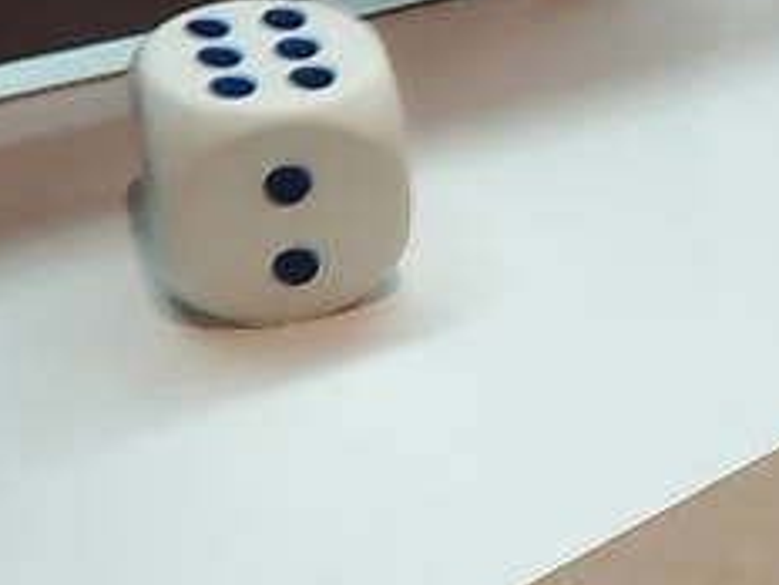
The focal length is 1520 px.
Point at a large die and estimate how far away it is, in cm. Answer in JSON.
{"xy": [266, 95], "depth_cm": 47.0}
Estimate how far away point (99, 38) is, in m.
0.610
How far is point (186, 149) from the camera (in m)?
0.469
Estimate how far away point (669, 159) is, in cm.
59.3
